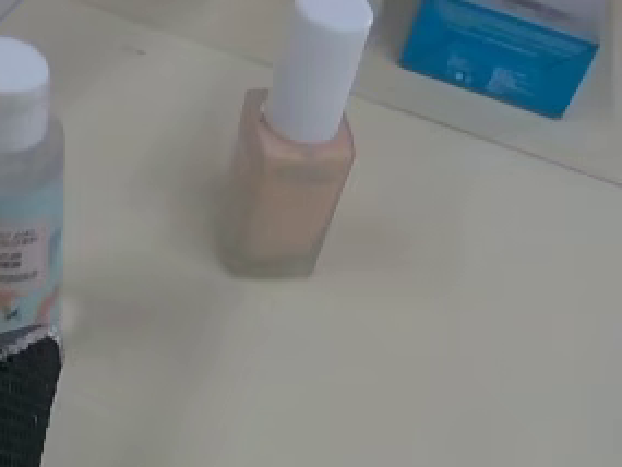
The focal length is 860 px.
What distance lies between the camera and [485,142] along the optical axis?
395 mm

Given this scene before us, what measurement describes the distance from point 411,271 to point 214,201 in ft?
0.261

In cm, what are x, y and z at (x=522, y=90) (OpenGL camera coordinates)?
(9.9, 6.7, -41.3)

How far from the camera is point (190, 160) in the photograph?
345 mm

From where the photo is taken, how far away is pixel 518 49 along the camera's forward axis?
400 mm

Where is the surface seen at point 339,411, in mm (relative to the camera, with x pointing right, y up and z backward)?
(9, -58, -281)

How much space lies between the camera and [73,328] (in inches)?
10.95

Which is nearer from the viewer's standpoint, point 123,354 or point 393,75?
point 123,354

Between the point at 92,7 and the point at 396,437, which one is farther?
the point at 92,7

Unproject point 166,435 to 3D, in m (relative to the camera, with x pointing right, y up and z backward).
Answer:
(-0.044, -0.062, -0.260)

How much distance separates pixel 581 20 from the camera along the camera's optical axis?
400mm

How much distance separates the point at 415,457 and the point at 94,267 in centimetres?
12.6

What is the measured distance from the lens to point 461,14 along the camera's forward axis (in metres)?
0.394

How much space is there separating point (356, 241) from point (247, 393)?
0.277ft

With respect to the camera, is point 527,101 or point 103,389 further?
point 527,101

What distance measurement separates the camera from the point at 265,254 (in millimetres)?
305

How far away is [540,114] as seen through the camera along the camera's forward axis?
16.46 inches

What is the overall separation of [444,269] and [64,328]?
0.474ft

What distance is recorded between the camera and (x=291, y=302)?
307mm

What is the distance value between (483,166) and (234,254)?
0.132 metres

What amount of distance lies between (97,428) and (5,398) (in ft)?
0.597
